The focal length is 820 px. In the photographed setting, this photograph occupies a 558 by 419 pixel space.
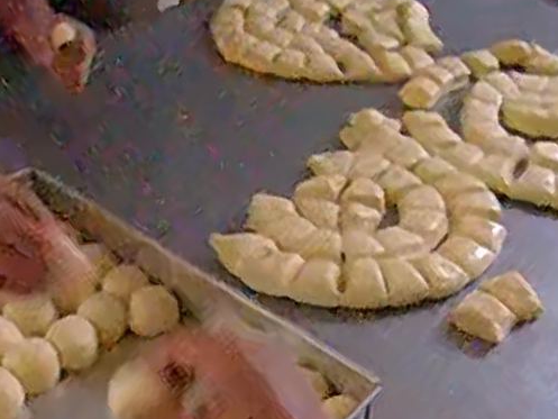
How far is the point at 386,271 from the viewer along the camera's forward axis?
737 mm

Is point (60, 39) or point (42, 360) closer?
point (42, 360)

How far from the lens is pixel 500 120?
941mm

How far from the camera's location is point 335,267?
2.432ft

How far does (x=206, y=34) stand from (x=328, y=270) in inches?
16.82

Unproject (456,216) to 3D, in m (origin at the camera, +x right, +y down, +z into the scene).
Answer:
(0.176, 0.007, 0.810)

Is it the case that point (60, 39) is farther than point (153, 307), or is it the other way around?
point (60, 39)

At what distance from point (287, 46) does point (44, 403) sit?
60.0 centimetres

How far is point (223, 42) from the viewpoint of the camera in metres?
1.06

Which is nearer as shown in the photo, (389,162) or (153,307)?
(153,307)

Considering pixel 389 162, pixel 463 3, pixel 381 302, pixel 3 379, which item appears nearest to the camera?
pixel 3 379

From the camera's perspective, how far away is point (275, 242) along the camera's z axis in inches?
30.36

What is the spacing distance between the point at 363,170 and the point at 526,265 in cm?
20.4

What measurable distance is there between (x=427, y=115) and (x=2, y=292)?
50.7 centimetres

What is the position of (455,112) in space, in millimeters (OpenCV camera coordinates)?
(203, -111, 948)

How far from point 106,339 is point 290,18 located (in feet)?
1.95

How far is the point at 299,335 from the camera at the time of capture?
0.62m

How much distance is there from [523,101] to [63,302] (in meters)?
0.59

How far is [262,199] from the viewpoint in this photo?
2.657 feet

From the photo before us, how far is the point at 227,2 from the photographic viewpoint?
1106mm

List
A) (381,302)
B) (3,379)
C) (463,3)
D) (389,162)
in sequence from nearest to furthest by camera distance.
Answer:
1. (3,379)
2. (381,302)
3. (389,162)
4. (463,3)

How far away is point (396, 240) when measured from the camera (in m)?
0.77

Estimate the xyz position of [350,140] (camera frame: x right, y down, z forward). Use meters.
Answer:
(0.079, -0.075, 0.910)
